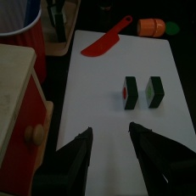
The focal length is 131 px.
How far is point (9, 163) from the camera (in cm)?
14.5
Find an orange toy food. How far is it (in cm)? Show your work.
Pixel: (153, 28)
Edge pixels: (137, 28), (165, 28)
Size in pixels = 165 - 137 = 28 px
True size ≈ 7.4 cm
Distance = focal length * true size / size in pixels = 131 * 7.4 / 28 = 34.6 cm
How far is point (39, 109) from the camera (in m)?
0.211
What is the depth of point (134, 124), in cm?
13.7
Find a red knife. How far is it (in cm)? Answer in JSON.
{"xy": [106, 38], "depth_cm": 34.1}
